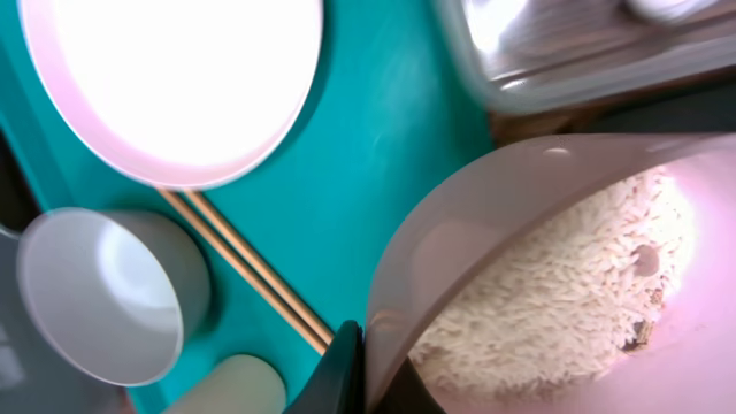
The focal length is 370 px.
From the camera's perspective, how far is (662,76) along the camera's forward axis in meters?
0.177

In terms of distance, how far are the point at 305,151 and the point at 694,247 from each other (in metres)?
0.183

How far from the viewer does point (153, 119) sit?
23.7 centimetres

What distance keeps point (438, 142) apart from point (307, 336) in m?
0.154

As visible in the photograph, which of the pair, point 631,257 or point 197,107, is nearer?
point 631,257

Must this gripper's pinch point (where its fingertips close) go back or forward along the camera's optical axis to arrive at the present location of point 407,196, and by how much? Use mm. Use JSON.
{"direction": "forward", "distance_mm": 124}

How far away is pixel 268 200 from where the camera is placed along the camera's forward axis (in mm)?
239

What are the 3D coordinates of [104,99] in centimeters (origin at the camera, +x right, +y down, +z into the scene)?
(-16.8, -6.8, 23.8)

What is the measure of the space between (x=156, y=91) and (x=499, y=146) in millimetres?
209

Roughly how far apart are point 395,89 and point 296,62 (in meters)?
0.056

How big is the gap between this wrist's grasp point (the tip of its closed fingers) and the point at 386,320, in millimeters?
19

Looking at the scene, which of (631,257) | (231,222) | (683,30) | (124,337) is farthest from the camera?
(124,337)

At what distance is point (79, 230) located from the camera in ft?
0.815

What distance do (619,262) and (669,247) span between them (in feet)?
0.043

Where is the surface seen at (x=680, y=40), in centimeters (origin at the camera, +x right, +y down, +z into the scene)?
(14.7, -7.7, 17.3)

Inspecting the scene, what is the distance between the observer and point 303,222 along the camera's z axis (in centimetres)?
23.8

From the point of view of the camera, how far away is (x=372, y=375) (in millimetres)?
69

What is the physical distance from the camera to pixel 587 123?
0.190m

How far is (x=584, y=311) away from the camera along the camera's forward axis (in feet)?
0.362

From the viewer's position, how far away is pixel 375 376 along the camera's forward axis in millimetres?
67

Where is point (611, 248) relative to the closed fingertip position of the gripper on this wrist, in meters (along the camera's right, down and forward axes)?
(0.069, -0.023, 0.009)

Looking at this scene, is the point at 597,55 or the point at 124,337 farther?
the point at 124,337

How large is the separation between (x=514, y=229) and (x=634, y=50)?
0.172 meters

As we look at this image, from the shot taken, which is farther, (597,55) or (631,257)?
(597,55)

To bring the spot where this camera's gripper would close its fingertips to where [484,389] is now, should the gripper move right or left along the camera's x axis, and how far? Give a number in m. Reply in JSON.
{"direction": "right", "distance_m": 0.037}

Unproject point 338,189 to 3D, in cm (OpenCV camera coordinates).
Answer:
(-1.6, -1.0, 22.7)

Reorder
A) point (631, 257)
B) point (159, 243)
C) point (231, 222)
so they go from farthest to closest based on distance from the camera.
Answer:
point (231, 222) > point (159, 243) > point (631, 257)
